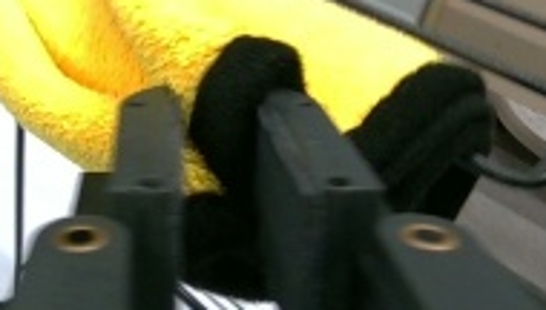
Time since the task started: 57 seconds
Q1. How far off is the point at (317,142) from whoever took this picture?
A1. about 0.088 meters

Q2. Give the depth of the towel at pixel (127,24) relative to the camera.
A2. about 0.119 meters

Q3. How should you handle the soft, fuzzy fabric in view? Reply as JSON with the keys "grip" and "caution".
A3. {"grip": "pinch a fold of the fabric gently between the jaws", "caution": "avoid snagging the nearby cable"}

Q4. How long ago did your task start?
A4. 57 seconds ago

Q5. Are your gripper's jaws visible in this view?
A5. Yes, they are.

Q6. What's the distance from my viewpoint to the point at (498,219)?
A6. about 1.613 meters

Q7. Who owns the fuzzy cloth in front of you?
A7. Can't tell from the photo.

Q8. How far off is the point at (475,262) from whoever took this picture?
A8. about 0.069 meters

